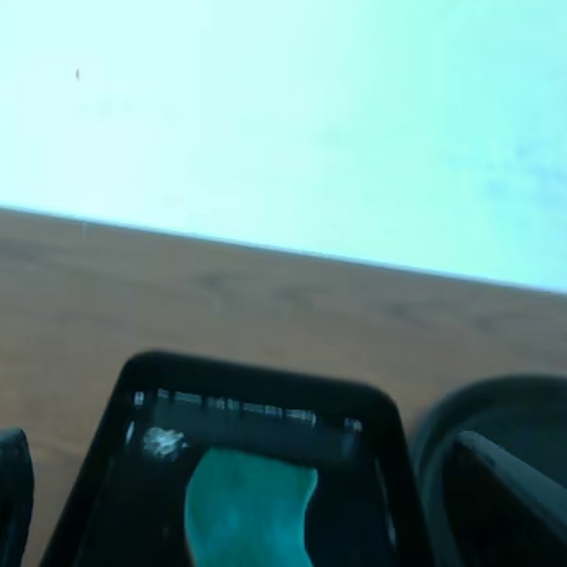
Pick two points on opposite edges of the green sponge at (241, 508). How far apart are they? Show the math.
Real size: about 6.4 cm
Edge pixels: (185, 508), (305, 508)
Size in the image = 305 - 185 = 120 px
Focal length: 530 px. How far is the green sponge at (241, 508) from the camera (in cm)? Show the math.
Distance = focal length * real size / size in the image = 530 * 6.4 / 120 = 28.3 cm
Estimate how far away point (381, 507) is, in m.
0.33
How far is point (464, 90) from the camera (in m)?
0.52
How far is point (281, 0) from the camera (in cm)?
49.5
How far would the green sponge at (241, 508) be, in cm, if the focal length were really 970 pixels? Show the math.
Distance = focal length * real size / size in the image = 970 * 6.4 / 120 = 51.7 cm
